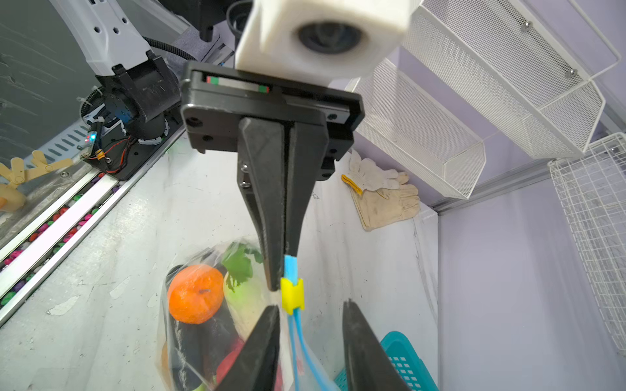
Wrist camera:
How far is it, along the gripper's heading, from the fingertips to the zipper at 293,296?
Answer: 1 cm
